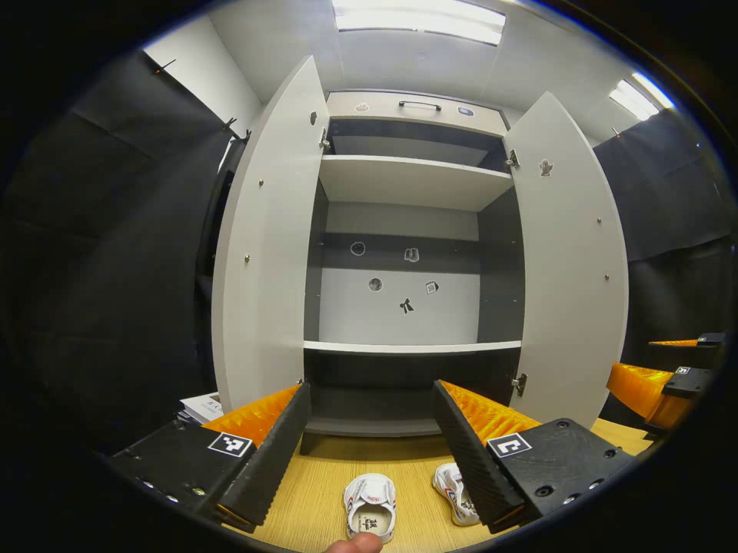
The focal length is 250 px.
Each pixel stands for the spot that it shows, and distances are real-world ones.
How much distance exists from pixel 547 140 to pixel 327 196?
59.3 cm

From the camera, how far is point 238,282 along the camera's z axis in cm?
22.2

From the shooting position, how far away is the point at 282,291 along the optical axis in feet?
1.139

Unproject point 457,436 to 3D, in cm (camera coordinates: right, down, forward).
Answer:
(4.2, 9.0, 9.1)

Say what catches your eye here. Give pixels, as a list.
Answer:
- open cabinet [412, 346]

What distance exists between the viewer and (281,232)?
33.0 cm

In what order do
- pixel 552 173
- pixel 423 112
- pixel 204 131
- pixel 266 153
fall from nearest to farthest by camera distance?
pixel 266 153 < pixel 552 173 < pixel 423 112 < pixel 204 131

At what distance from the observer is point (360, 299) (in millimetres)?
660

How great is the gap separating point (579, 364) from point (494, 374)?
29.0cm

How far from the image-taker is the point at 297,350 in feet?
1.329

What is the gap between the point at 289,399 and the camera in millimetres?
130

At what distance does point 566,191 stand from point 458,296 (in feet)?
1.435

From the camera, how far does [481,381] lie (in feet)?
1.896

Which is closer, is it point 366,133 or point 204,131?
point 366,133

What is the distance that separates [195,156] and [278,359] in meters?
1.086

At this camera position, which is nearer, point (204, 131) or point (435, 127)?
point (435, 127)

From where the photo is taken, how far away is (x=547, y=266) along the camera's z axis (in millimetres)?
371

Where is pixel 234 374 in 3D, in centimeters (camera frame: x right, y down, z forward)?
(-13.4, 10.9, 19.9)
